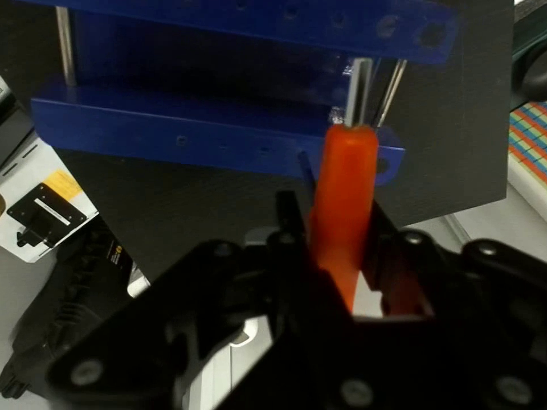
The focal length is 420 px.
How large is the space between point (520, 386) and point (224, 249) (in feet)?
0.24

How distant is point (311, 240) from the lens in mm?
149

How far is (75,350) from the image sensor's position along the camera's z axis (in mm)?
81

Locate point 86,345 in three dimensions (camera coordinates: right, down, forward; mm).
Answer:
(-37, 28, 82)

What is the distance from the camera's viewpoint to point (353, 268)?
0.476 feet

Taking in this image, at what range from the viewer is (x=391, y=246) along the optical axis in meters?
0.13

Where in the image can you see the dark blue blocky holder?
(208, 134)

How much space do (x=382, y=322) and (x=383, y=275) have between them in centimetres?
4.4

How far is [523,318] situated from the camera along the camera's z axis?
112 mm

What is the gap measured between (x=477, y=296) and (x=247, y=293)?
5.8cm

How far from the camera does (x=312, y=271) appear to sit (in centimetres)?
10.4

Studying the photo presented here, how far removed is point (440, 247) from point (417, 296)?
0.114 feet

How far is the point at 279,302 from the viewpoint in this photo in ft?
0.35

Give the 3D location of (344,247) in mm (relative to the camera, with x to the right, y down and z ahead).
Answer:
(24, 15, 142)

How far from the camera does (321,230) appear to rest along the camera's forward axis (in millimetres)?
143
